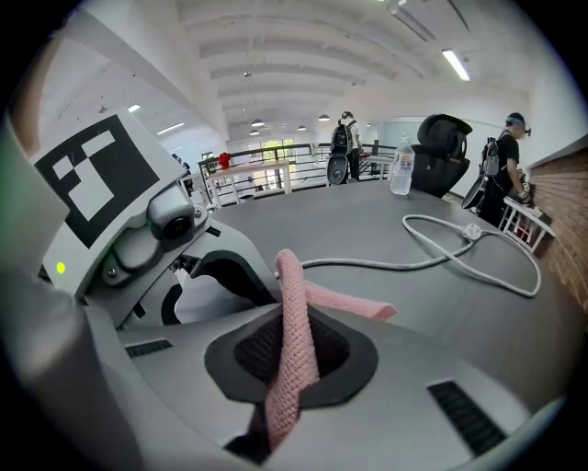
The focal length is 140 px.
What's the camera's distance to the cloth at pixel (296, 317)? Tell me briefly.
Around 80 mm.
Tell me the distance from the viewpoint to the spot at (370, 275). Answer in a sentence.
I'd say 168 mm.
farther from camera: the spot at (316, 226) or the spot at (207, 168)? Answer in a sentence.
The more distant is the spot at (207, 168).
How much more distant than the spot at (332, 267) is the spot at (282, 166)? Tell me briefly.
Looks like 1598 mm.
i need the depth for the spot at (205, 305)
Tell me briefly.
Around 146 mm.
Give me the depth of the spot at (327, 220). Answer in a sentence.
It's roughly 304 mm from the lens.
